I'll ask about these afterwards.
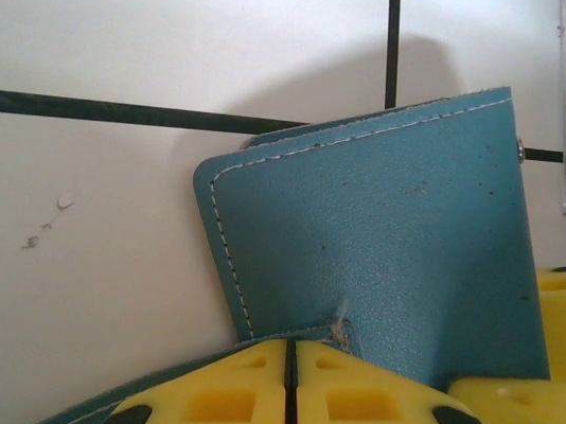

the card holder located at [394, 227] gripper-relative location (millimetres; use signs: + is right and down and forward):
(22, -28, 11)
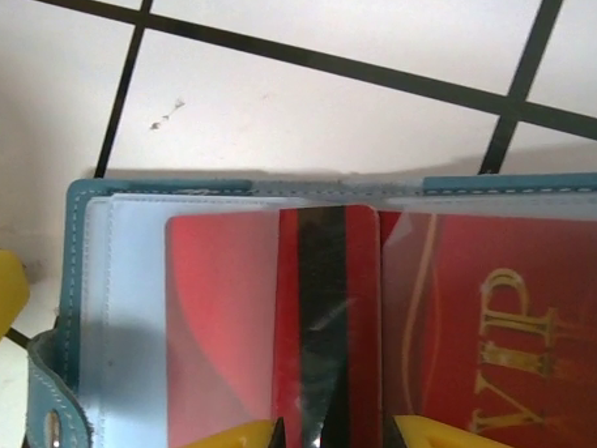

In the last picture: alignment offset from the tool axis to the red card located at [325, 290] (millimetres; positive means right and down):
(-2, -23)
